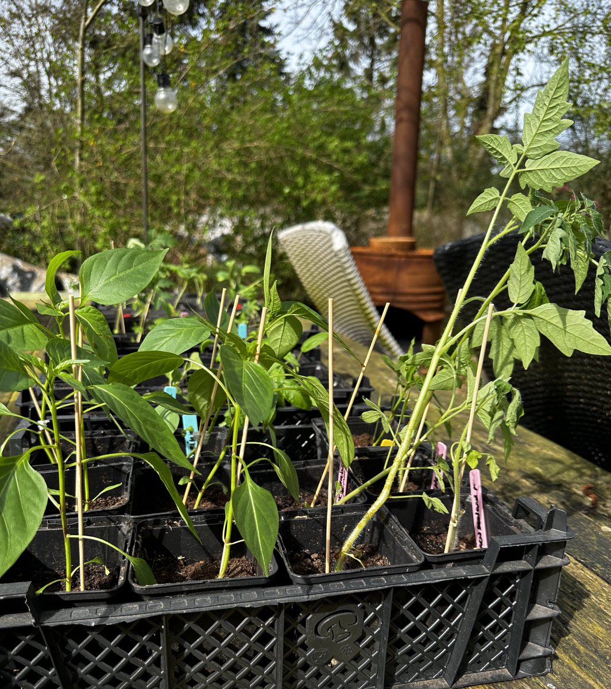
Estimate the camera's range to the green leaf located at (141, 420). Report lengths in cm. About 47.2 cm from the camera.
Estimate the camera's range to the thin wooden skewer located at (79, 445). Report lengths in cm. About 52.9 cm from the camera.
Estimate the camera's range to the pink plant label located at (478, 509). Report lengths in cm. About 62.4 cm from the camera.
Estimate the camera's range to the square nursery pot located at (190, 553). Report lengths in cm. About 62.4 cm from the camera.
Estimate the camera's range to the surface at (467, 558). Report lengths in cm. About 58.9 cm from the camera.
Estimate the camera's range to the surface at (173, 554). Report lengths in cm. About 62.2 cm from the camera.
